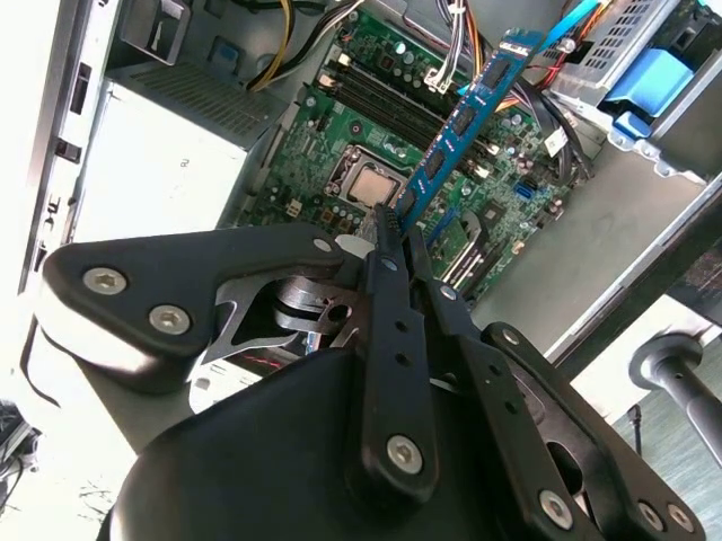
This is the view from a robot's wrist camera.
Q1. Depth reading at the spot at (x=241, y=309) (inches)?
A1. 4.0

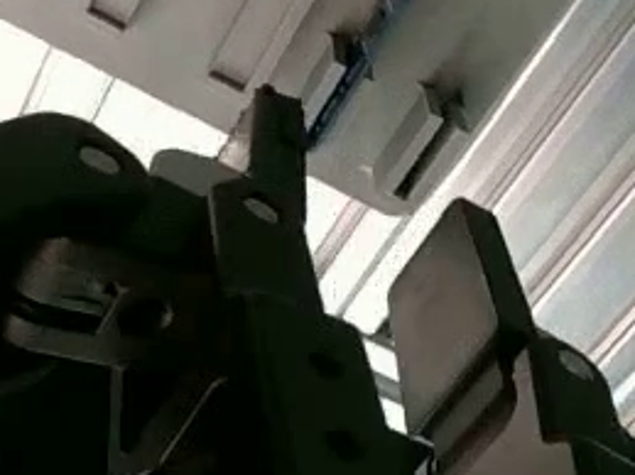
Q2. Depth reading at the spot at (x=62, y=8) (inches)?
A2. 12.5

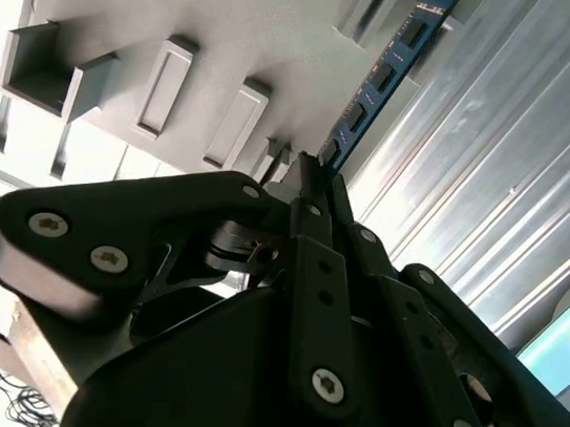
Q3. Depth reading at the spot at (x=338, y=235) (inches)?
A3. 5.2

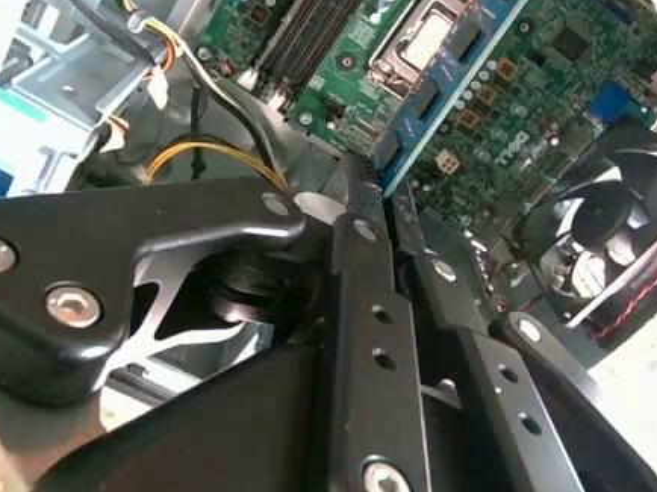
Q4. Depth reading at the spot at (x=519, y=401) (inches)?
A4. 3.5

